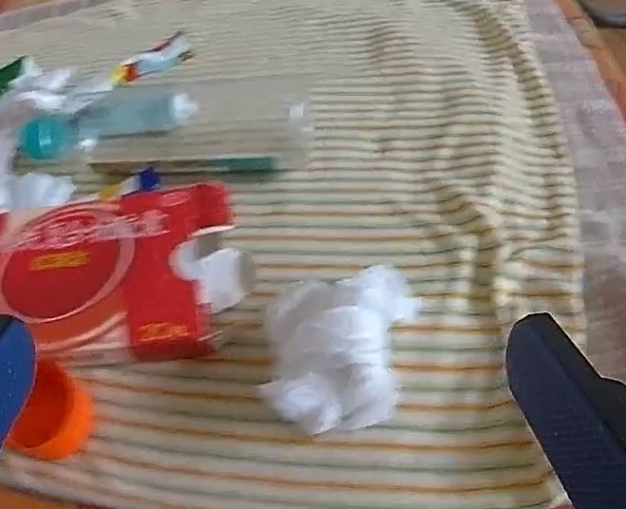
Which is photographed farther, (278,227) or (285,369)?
(278,227)

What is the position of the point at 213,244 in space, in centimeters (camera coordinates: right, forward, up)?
(-4.7, 27.3, 0.4)

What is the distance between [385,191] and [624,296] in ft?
0.47

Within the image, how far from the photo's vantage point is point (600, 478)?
0.248 ft

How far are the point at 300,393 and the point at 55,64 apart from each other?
407 millimetres

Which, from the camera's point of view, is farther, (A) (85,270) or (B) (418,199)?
(B) (418,199)

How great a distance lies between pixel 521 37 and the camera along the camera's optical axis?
405 millimetres

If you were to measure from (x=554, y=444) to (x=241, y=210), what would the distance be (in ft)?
0.85

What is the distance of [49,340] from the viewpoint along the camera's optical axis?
0.818 feet

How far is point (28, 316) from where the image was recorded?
0.824 ft

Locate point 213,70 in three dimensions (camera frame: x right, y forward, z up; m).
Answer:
(-0.076, 0.427, 0.140)

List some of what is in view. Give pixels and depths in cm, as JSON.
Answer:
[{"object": "striped cloth", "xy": [433, 110], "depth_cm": 36.5}]

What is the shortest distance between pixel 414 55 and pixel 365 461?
11.47 inches

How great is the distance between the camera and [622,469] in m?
0.07

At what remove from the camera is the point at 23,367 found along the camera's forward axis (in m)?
0.10

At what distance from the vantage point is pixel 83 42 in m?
0.50

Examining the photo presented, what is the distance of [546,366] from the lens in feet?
0.31

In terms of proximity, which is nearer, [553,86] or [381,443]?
[381,443]
